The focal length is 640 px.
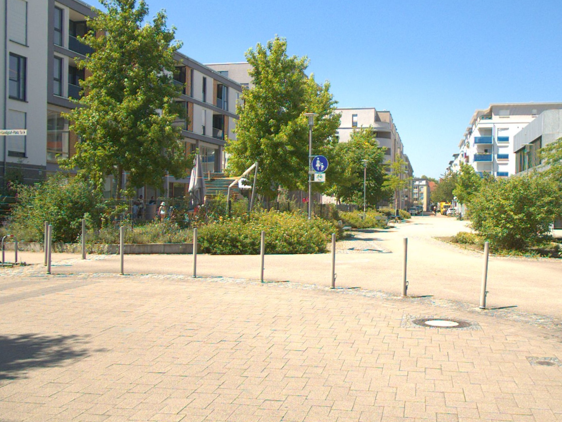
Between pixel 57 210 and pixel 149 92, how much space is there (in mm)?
5351

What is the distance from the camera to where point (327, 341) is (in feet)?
24.0

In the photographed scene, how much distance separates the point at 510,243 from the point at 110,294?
612 inches

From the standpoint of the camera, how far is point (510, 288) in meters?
12.0

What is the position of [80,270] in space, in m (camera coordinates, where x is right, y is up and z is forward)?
(-4.41, -1.24, 14.40)

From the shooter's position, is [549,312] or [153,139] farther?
[153,139]

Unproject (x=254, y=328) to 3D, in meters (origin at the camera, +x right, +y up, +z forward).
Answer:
(-0.33, -1.41, 8.15)

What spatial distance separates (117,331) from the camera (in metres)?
7.83

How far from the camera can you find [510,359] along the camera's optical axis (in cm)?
648

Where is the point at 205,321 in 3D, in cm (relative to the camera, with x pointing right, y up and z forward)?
(-99, -137, 846)

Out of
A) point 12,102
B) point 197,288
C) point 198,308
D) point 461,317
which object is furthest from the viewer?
point 12,102

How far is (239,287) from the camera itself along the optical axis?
11895mm

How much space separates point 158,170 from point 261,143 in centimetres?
1072

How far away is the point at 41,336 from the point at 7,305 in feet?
8.41

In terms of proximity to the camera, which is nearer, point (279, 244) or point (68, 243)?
point (68, 243)

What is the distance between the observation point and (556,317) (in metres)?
8.88

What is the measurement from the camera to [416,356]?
6.54m

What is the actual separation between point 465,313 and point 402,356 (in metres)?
2.96

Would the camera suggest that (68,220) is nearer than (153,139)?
Yes

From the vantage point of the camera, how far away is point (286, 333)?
25.3ft

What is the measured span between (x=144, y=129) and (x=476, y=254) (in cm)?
1171

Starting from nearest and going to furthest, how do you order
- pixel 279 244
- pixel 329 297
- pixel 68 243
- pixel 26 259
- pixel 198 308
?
pixel 198 308 < pixel 329 297 < pixel 26 259 < pixel 68 243 < pixel 279 244

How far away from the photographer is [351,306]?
9.77m
